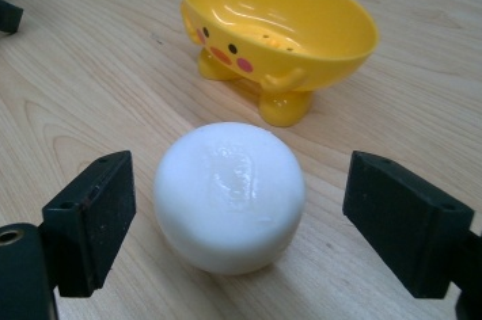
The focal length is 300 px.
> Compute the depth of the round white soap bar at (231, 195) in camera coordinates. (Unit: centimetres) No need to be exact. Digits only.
11
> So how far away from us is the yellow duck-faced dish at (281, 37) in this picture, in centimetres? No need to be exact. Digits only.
20
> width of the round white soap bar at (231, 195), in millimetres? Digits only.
61
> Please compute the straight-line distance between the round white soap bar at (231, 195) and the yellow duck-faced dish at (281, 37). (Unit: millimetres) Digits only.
133
